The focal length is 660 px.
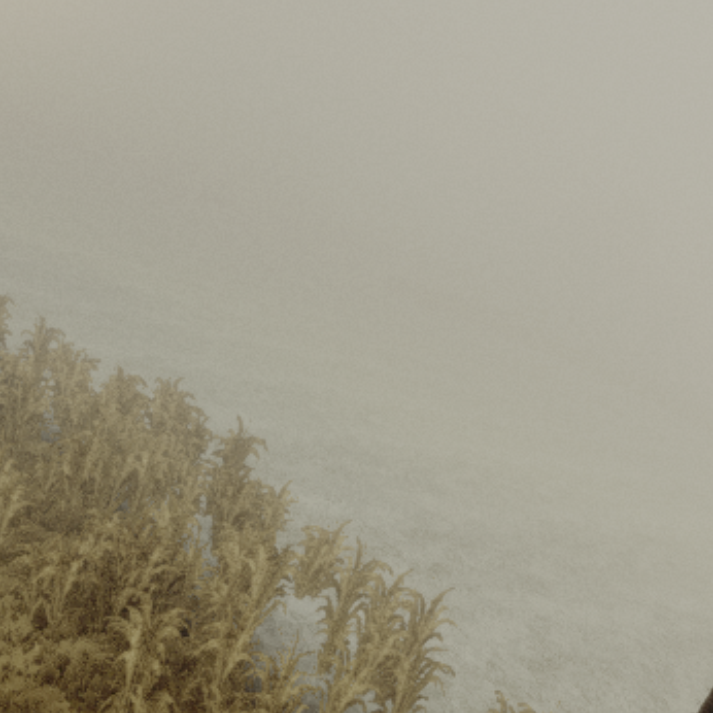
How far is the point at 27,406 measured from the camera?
13840 mm

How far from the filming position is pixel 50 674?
346 inches

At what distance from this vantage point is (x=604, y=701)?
11.9m

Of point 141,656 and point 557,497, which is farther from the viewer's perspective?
point 557,497

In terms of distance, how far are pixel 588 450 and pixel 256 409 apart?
20.1 m

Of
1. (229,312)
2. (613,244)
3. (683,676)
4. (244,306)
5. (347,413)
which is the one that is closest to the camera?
(683,676)

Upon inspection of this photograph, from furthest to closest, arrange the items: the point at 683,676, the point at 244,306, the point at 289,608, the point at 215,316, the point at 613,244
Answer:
the point at 613,244 → the point at 244,306 → the point at 215,316 → the point at 683,676 → the point at 289,608

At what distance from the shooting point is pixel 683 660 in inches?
564

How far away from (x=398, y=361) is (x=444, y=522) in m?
22.0

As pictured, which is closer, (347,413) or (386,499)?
(386,499)

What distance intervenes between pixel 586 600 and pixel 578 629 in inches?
69.7

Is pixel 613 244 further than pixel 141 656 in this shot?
Yes

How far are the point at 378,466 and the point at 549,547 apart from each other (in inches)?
234

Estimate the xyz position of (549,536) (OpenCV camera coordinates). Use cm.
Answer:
(608, 569, 1954)

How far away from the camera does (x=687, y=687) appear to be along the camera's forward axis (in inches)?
520

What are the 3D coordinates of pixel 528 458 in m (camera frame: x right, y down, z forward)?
(7.69, 4.56, 28.17)

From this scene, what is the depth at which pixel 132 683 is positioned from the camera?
8.21 m

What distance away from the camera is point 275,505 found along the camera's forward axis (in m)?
13.3

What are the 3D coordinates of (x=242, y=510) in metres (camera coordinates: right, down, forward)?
(-2.19, 3.09, 13.18)
